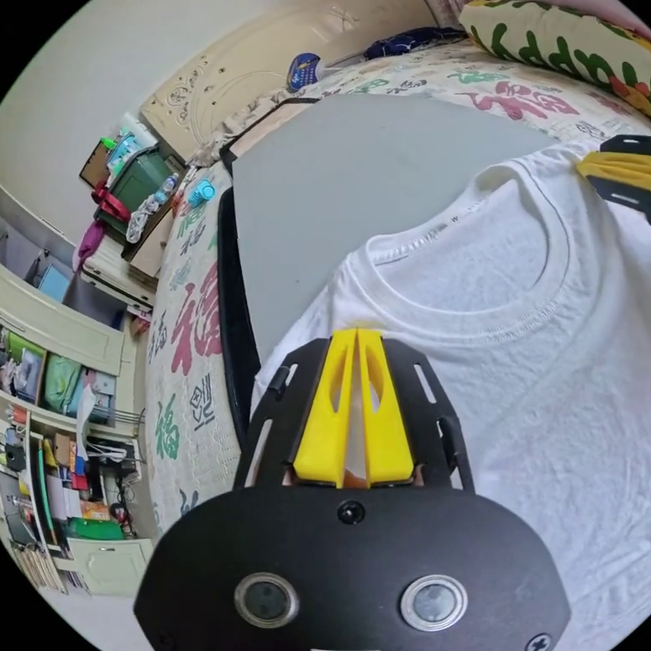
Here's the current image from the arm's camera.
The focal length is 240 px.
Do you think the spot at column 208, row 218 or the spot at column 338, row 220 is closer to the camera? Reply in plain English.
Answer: Looking at the spot at column 208, row 218 and the spot at column 338, row 220, the camera sits closer to the spot at column 338, row 220.
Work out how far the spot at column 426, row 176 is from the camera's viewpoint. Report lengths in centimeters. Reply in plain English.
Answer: The camera sees the spot at column 426, row 176 at a depth of 33.3 centimeters.
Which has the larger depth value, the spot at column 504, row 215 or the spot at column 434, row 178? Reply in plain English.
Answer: Of the spot at column 504, row 215 and the spot at column 434, row 178, the one with the larger depth is the spot at column 434, row 178.
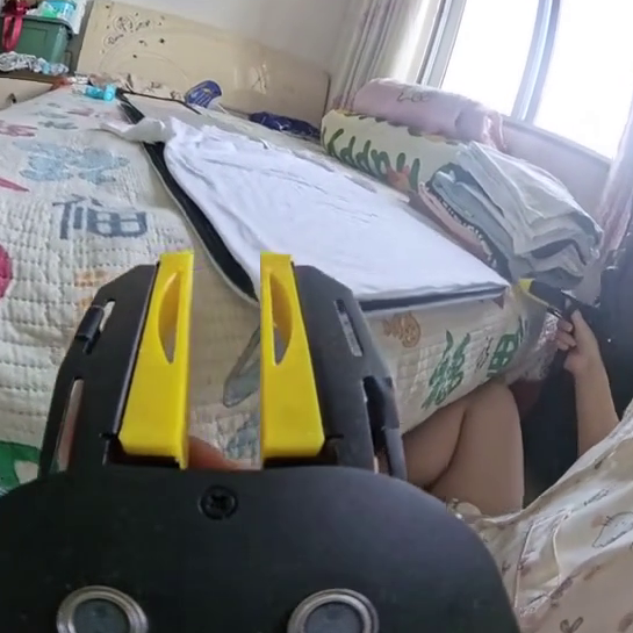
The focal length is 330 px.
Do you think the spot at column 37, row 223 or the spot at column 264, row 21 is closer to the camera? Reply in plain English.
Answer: Looking at the spot at column 37, row 223 and the spot at column 264, row 21, the camera sits closer to the spot at column 37, row 223.
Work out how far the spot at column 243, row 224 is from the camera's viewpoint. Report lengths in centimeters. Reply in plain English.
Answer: The camera sees the spot at column 243, row 224 at a depth of 43.5 centimeters.
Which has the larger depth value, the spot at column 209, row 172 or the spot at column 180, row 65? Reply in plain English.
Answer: Of the spot at column 209, row 172 and the spot at column 180, row 65, the one with the larger depth is the spot at column 180, row 65.
